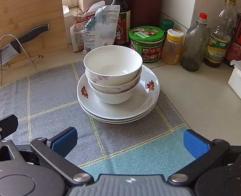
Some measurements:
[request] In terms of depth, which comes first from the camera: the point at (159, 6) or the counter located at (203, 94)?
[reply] The counter located at (203, 94) is nearer the lens.
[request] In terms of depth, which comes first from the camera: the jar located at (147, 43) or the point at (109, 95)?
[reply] The point at (109, 95) is nearer the lens.
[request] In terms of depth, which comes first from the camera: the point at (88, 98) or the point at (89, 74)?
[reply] The point at (89, 74) is nearer the lens.
